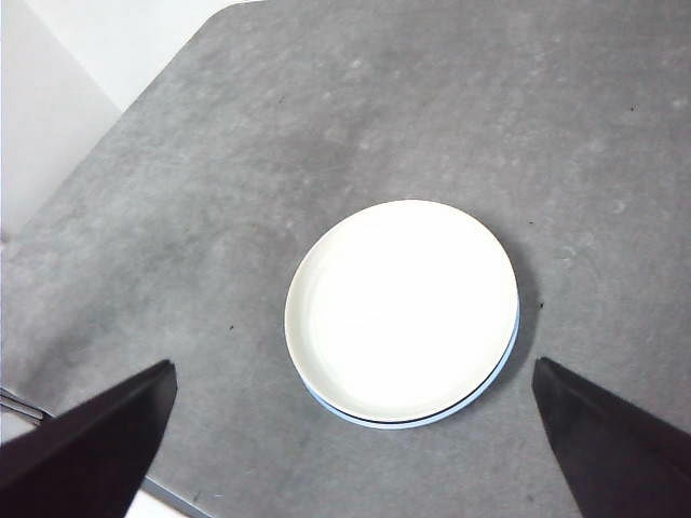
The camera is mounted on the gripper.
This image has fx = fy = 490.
Operator: I want to know how far the blue plate crescent at (498, 369) is from the camera.
A: 20.9 centimetres B: 36.5 centimetres
Robot: B
Operator: I want to know how far the white plate at (401, 307) is from the camera.
A: 20.2 centimetres B: 29.8 centimetres C: 43.8 centimetres D: 64.5 centimetres
Robot: C
Operator: I want to know how far the surface at (498, 92) is from the camera.
A: 83.1 centimetres B: 38.0 centimetres C: 56.2 centimetres
Robot: C
